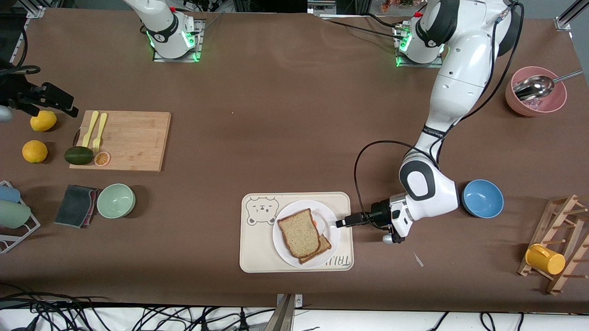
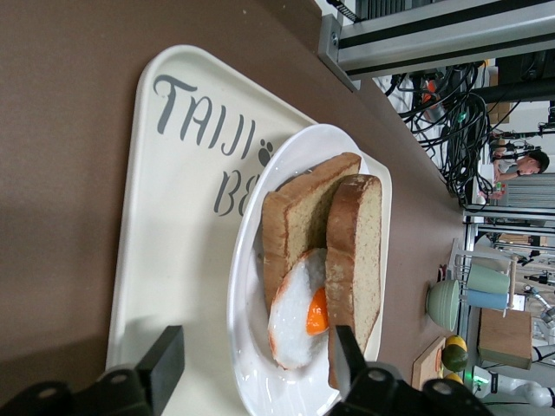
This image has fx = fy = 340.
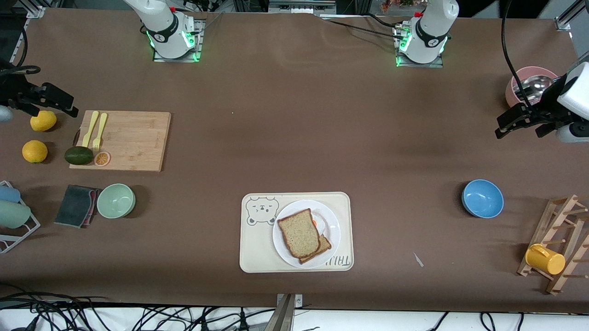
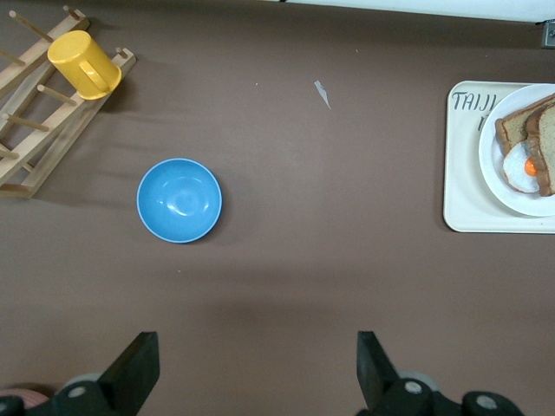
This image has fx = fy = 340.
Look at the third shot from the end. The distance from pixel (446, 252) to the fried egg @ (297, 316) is 35 inches.
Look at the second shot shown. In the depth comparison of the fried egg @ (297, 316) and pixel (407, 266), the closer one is the fried egg @ (297, 316).
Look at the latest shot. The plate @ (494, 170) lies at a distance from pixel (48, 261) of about 31 inches.
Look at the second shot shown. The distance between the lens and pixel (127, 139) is 6 inches.
